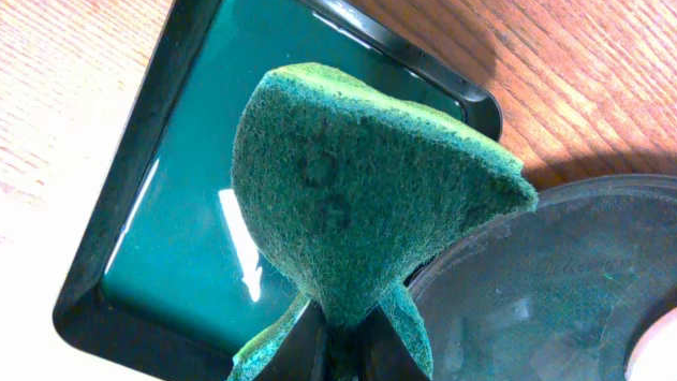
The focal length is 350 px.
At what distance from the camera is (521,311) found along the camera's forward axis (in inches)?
11.07

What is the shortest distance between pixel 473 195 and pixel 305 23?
0.182 meters

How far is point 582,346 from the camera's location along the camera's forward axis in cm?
29.3

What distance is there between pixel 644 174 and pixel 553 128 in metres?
0.080

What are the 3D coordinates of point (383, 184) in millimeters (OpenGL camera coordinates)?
(9, 1, -71)

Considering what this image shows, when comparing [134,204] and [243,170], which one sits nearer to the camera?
[243,170]

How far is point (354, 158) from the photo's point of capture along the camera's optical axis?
70 mm

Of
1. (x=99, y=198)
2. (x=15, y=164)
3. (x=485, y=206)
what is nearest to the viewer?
(x=485, y=206)

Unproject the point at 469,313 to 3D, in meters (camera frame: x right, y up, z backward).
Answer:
(0.106, -0.100, -0.279)

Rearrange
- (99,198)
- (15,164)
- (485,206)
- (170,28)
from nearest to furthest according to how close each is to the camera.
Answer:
(485,206) < (170,28) < (99,198) < (15,164)

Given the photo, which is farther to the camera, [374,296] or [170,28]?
[170,28]

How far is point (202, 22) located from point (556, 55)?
0.227 meters

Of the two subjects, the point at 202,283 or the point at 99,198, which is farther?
the point at 202,283

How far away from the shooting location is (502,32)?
22.2 centimetres

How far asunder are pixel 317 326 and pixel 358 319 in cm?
1.1

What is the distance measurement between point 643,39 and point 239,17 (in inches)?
10.37

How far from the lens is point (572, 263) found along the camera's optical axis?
27.0cm

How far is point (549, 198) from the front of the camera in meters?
0.247

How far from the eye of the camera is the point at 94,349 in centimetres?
23.8

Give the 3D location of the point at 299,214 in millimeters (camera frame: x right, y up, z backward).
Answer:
(-8, -5, -76)

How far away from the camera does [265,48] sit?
21.7cm

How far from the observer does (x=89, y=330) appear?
24.3 cm

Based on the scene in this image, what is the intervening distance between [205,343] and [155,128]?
0.572ft
